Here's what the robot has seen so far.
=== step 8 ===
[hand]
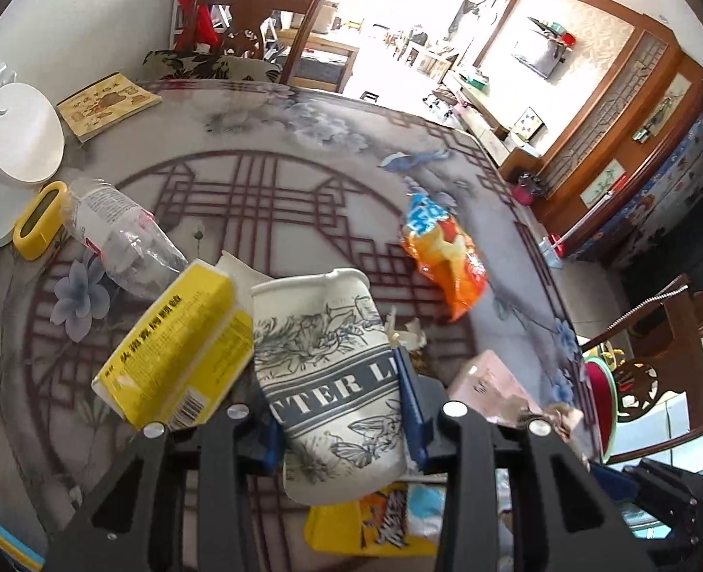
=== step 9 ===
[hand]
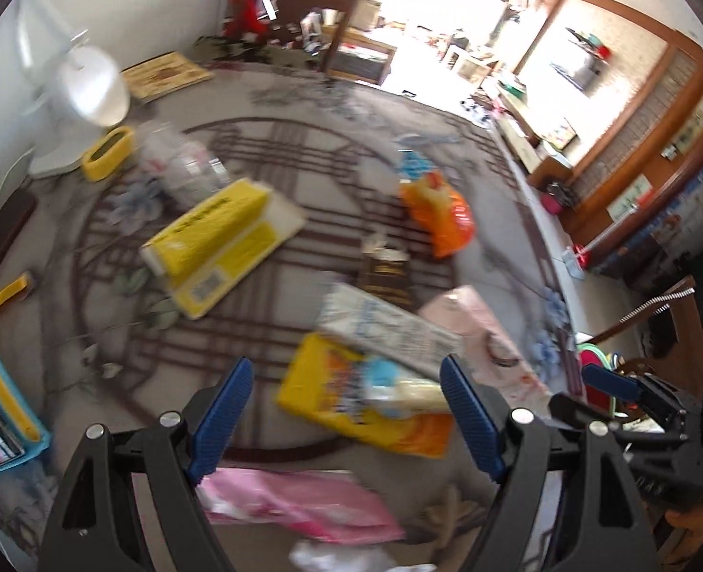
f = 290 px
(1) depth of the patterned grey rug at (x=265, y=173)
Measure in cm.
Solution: 31.4
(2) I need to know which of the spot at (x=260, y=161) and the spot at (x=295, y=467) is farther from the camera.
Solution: spot at (x=260, y=161)
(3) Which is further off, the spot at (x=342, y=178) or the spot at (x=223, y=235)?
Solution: spot at (x=342, y=178)
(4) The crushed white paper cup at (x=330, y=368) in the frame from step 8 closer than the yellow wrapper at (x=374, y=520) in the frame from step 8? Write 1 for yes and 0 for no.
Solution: 1
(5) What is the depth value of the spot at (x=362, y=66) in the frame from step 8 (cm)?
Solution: 279.6
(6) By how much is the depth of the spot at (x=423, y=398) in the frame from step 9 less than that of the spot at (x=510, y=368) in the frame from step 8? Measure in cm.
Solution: 9.1
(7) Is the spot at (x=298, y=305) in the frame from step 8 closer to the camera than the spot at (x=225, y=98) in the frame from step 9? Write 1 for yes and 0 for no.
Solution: 1
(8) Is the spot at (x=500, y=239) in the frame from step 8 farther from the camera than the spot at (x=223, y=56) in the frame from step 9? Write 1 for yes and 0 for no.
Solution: 0
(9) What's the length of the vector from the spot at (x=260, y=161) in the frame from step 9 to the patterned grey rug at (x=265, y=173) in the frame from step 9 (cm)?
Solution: 2.2
